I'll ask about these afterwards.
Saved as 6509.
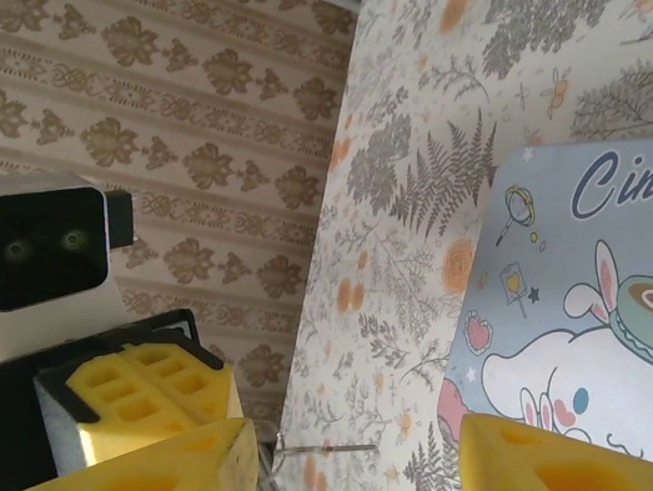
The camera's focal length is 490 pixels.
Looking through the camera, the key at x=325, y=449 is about fifty-two centimetres away.
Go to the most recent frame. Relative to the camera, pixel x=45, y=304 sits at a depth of eighteen centimetres.
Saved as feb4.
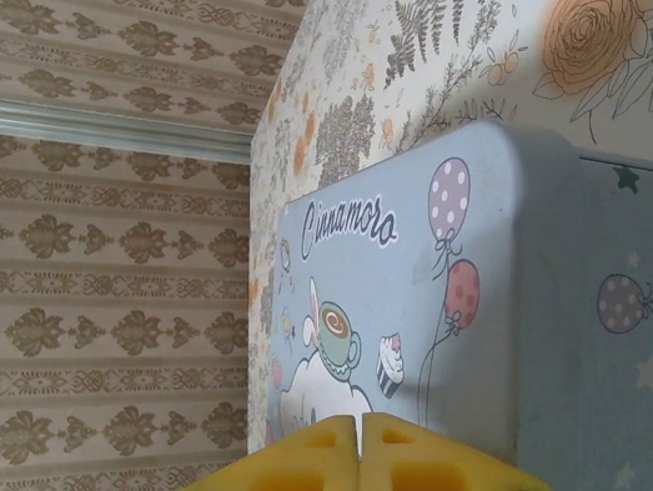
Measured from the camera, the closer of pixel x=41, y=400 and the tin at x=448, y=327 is the tin at x=448, y=327.
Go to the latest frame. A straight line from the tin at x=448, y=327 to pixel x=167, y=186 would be eighty centimetres long.
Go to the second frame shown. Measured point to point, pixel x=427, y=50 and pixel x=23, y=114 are seventy-two centimetres apart.
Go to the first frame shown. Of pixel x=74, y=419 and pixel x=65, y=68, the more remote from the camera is pixel x=65, y=68.
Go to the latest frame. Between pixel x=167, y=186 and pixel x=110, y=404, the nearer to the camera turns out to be pixel x=110, y=404.
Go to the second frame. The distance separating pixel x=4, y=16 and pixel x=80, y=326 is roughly forty-one centimetres.
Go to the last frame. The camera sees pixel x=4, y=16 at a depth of fifty-nine centimetres.
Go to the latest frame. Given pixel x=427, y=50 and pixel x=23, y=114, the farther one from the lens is pixel x=23, y=114.
